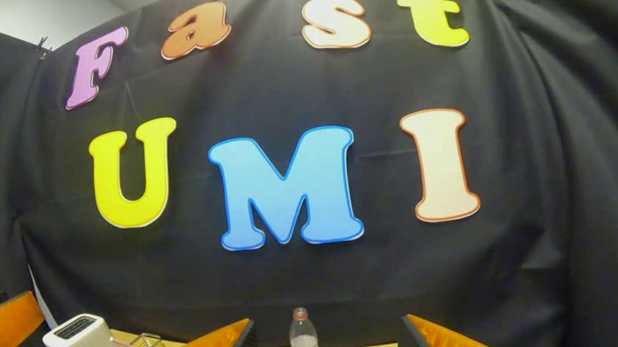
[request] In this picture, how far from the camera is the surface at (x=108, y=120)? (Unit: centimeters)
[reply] 68.2 cm
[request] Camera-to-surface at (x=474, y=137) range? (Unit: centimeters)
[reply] 60.4 cm
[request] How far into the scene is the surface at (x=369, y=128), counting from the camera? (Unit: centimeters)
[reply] 63.5 cm
